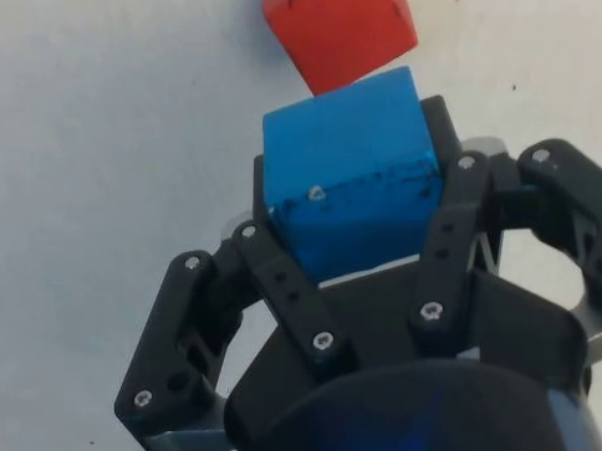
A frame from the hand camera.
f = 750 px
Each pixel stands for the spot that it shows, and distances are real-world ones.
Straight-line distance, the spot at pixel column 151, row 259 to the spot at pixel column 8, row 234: 8.7 centimetres.
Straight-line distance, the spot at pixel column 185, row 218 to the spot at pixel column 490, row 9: 20.1 centimetres.
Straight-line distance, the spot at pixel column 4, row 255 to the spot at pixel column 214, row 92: 18.0 centimetres.
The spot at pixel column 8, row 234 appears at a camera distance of 45.6 centimetres.
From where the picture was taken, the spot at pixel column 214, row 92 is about 39.6 centimetres away.
